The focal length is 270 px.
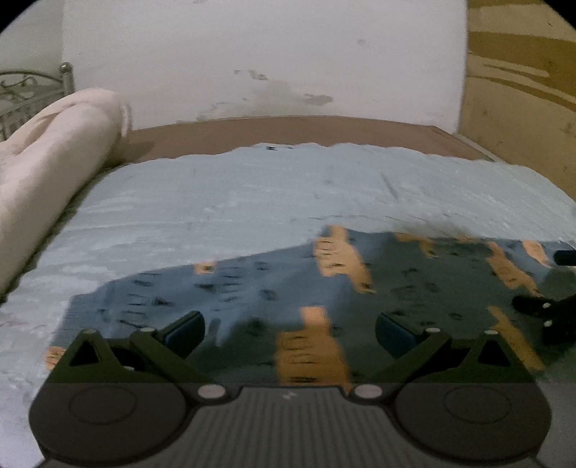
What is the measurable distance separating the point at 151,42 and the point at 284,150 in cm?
120.0

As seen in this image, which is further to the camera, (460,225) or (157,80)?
(157,80)

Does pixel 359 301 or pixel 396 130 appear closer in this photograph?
pixel 359 301

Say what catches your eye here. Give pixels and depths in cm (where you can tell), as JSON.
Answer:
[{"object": "pale blue bedsheet", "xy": [234, 202], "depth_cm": 37.1}, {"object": "rolled cream blanket", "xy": [50, 155]}]

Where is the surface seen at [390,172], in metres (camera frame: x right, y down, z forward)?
(0.173, -0.137, 0.436)

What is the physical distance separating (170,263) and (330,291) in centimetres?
16.8

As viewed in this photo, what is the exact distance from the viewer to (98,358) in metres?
0.066

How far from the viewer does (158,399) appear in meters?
0.051

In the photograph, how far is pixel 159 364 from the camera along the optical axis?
0.070 m

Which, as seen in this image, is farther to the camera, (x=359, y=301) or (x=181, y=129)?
(x=181, y=129)

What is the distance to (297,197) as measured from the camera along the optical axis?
373 millimetres

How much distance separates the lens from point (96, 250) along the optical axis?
0.286 metres

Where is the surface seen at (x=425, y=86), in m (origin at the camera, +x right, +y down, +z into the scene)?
(0.701, -0.859, 1.079)

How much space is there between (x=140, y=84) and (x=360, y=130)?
1.180 metres

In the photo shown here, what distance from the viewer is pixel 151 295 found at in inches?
7.57

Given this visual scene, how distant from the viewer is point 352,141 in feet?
2.689

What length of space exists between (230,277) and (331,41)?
1.300 metres

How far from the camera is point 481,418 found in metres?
0.039
